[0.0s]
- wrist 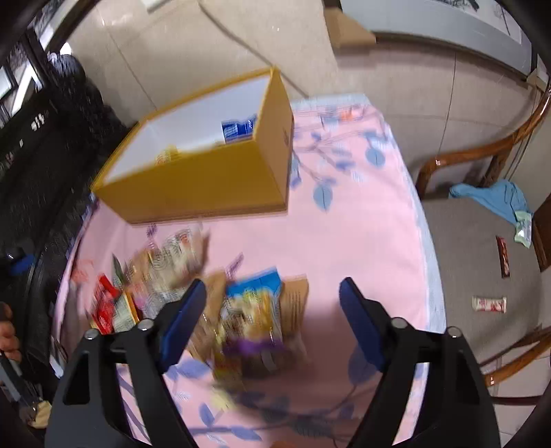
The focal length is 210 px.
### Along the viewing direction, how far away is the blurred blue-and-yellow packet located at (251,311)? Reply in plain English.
Maybe 17.3 centimetres.

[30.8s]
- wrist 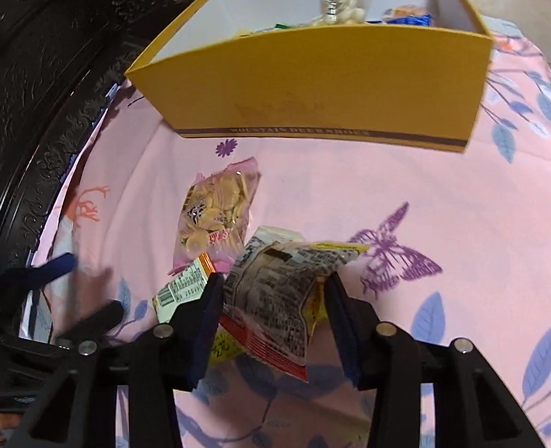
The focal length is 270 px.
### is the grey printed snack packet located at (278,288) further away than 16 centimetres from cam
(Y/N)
N

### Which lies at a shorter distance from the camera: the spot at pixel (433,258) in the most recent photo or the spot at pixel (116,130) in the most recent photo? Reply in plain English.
The closer one is the spot at pixel (433,258) in the most recent photo.

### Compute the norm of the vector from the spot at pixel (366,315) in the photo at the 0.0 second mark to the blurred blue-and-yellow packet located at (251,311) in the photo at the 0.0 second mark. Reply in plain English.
They're about 11.8 centimetres apart.

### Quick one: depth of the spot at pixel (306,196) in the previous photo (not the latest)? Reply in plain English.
27.8 centimetres or so.

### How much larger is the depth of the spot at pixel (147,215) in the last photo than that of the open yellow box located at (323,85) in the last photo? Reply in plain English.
Around 11.2 centimetres deeper.

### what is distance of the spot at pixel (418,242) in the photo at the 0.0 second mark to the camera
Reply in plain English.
Its depth is about 19.9 centimetres.

